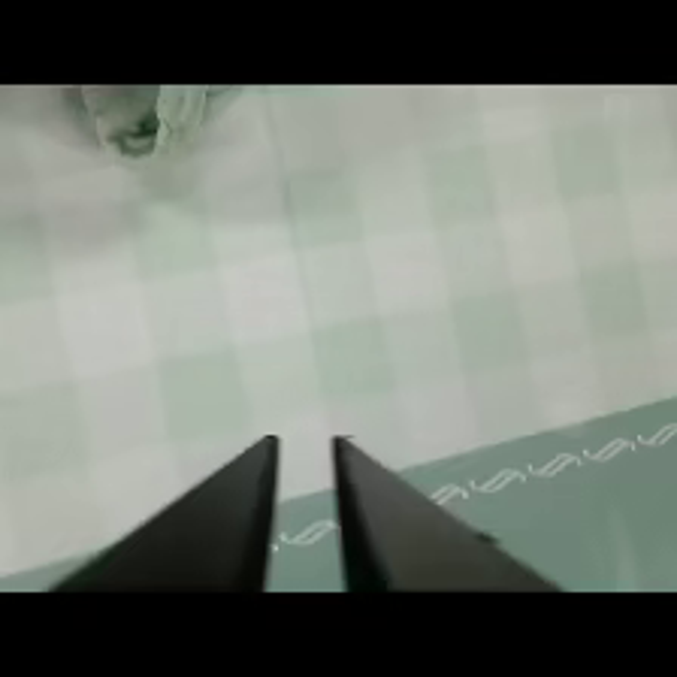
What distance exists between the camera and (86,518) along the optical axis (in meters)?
0.336

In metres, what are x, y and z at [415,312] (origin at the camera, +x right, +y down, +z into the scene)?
(0.052, -0.020, 0.380)

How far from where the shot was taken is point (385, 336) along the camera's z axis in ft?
1.231

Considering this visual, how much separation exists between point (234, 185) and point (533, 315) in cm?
17.5

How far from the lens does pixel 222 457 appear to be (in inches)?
13.88

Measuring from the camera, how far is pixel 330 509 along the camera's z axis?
36.4cm

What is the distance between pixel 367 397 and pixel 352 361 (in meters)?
0.020

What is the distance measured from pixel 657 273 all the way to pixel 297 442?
0.752ft

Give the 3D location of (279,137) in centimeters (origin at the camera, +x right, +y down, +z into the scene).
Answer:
(-1.8, -10.7, 36.5)

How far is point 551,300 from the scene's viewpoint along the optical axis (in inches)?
15.69

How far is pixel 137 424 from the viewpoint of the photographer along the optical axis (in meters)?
0.344

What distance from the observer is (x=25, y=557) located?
1.079 feet

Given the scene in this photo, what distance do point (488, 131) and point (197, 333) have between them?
7.52 inches

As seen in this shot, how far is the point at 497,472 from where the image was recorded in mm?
386

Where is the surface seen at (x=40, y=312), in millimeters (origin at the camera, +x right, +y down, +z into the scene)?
(-127, -17, 336)

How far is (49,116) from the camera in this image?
0.339 m

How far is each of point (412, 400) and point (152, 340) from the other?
5.32 inches

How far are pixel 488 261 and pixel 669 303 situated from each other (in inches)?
4.52
